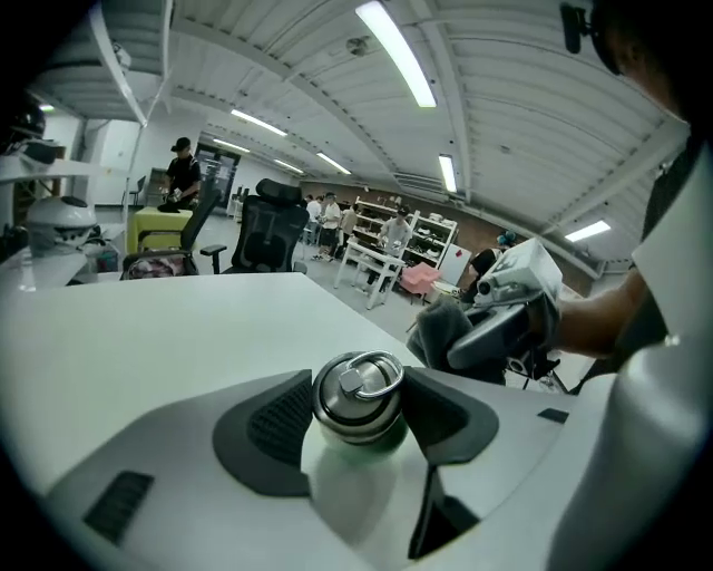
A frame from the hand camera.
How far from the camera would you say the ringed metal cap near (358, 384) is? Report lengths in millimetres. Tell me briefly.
Along the camera's viewing axis, the ringed metal cap near (358, 384) is 78 millimetres out.
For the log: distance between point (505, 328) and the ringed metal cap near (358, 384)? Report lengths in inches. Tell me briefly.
The distance from point (505, 328) to the ringed metal cap near (358, 384) is 5.8 inches.
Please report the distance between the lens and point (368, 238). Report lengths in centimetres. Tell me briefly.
From where the picture was taken, point (368, 238) is about 471.0 centimetres away.
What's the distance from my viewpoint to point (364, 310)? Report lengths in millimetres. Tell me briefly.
The z-distance from the camera to point (364, 310) is 2358 millimetres.
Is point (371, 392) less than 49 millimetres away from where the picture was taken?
nope
